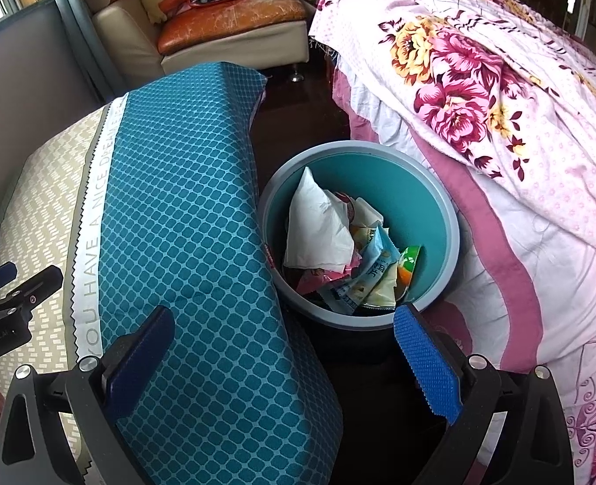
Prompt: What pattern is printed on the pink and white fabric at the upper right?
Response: It has large flowers in deep pink and yellow-orange.

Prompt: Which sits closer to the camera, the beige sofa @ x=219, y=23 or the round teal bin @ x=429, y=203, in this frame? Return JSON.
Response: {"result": "round teal bin"}

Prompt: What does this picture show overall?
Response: A round teal bin holding crumpled wrappers and paper stands between a teal-patterned cloth and pink-and-white floral bedding, with parts of a gripper in the foreground.

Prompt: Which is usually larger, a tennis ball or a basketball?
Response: A basketball is usually larger.

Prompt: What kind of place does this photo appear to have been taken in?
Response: It appears to be a room inside a home.

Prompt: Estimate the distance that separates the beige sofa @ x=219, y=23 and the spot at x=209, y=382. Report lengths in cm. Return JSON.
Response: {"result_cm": 119.5}

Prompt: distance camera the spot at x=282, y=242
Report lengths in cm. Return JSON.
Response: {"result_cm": 34.9}

